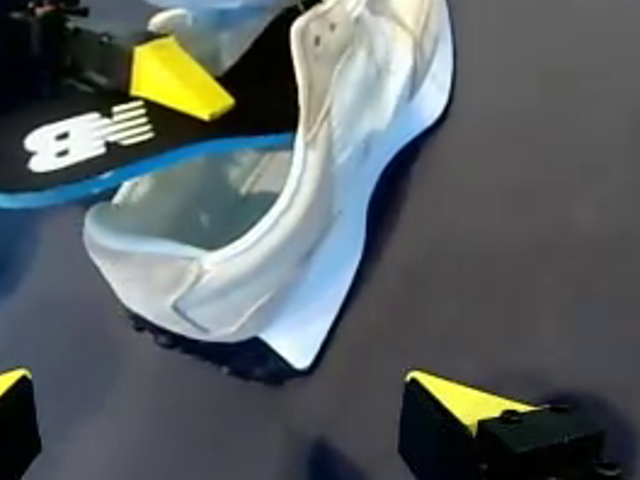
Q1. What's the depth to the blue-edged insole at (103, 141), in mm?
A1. 166 millimeters.

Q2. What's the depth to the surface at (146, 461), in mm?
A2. 260 millimeters.

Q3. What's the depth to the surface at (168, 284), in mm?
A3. 173 millimeters.

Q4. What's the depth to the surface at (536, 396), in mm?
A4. 213 millimeters.

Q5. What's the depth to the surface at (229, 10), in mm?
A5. 207 millimeters.

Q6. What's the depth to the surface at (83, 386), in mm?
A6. 292 millimeters.

